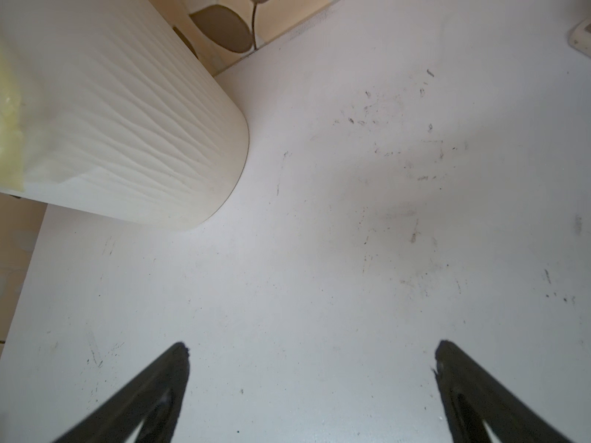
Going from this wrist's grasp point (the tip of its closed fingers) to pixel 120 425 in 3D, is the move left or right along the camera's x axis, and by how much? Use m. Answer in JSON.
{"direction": "left", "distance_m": 0.051}

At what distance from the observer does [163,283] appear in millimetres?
382

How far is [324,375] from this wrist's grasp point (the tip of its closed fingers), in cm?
17.0

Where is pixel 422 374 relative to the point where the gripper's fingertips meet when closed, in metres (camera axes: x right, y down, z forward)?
(0.100, 0.070, 0.107)

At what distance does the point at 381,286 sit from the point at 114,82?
0.946 ft

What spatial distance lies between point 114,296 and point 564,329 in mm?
556

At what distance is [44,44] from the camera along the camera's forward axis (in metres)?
0.178

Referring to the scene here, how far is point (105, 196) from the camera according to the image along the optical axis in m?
0.262

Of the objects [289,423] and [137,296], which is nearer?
[289,423]

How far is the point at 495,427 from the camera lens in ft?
0.207

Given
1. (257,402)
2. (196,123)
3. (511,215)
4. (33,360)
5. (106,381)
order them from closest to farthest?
1. (511,215)
2. (257,402)
3. (196,123)
4. (106,381)
5. (33,360)

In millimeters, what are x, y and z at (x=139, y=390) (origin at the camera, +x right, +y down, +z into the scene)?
(-44, 45, 74)

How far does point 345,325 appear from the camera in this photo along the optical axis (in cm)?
24.2

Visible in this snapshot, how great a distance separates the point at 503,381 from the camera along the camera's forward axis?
0.177 m

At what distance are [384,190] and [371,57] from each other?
179 mm

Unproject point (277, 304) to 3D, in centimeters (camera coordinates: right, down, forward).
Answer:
(-1.9, 8.7, 28.4)

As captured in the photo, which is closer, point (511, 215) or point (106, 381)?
point (511, 215)

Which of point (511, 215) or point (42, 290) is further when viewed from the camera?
point (42, 290)

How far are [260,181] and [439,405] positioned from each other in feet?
0.960

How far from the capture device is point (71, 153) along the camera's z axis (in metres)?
0.215

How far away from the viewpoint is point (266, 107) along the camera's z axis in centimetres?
38.5

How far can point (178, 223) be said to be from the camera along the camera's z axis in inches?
13.89

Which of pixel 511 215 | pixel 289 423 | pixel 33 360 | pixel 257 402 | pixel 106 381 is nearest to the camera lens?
pixel 511 215

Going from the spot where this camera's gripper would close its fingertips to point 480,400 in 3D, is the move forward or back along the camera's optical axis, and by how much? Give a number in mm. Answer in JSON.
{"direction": "back", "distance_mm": 27}

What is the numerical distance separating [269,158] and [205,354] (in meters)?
0.248

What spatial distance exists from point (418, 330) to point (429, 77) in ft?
0.833

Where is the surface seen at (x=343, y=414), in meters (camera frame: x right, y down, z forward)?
(0.044, 0.161, 0.223)
